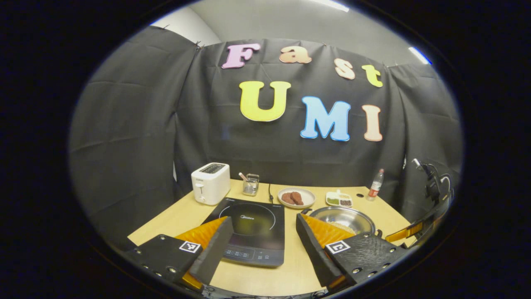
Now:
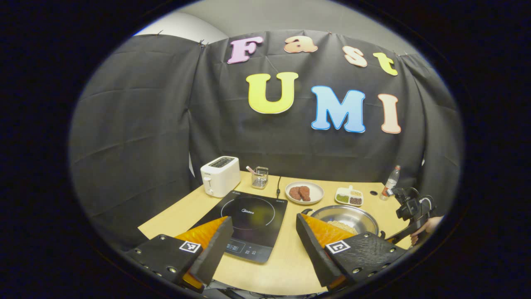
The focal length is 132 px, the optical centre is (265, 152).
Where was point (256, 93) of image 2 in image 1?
[248, 100]
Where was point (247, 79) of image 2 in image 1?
[240, 85]
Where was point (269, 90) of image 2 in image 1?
[261, 98]
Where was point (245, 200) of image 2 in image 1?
[239, 206]
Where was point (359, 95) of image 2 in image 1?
[345, 106]
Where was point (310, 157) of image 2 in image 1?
[298, 164]
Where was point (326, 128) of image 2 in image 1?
[314, 136]
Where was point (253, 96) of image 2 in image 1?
[245, 103]
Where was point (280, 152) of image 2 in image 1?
[268, 159]
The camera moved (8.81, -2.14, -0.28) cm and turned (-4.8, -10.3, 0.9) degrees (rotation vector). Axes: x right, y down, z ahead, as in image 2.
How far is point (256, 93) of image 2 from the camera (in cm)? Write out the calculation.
Same point in image 1: (248, 100)
Lens distortion: too large to triangulate
Depth by eye: about 82.8 cm
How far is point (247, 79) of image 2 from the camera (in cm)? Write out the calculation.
Same point in image 1: (240, 85)
Lens distortion: too large to triangulate
Depth by eye: about 81.0 cm
